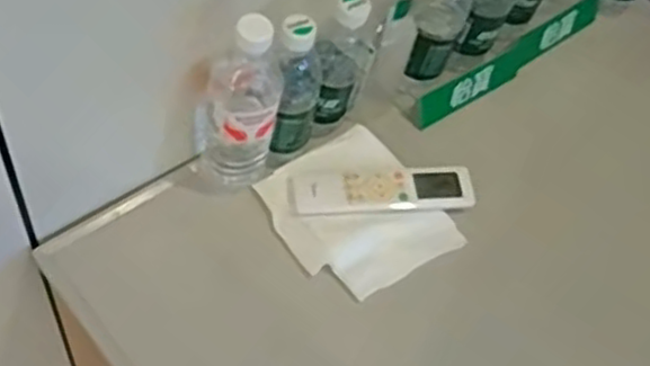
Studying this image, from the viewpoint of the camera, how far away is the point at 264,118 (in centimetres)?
72.1

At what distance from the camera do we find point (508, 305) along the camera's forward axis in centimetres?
100.2

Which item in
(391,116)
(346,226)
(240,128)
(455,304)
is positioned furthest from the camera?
(455,304)

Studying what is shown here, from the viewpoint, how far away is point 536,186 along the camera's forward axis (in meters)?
1.039

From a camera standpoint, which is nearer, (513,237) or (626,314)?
(626,314)

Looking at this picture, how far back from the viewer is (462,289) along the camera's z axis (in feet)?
3.376

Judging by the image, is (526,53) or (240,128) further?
(526,53)

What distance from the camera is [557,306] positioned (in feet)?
3.189

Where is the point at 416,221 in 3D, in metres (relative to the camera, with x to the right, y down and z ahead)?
(0.093, 0.040, 0.811)

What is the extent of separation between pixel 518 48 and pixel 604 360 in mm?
380

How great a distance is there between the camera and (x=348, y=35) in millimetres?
763

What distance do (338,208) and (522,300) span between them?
32.7 cm

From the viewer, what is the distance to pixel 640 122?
1012 mm

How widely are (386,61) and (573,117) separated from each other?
1.051 feet

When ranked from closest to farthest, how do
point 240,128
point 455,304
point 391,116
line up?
point 240,128, point 391,116, point 455,304

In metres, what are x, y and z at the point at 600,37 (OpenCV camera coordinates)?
(0.355, -0.186, 1.050)

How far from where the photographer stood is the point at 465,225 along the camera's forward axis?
1.058m

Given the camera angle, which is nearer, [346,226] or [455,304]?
[346,226]

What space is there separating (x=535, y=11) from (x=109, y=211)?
565 mm

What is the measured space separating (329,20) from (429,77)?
17.4cm

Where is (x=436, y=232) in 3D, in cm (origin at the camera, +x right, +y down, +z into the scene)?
(11.4, 5.1, 80.9)

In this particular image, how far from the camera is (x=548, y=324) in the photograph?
0.969 metres

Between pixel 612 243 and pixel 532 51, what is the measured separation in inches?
9.97
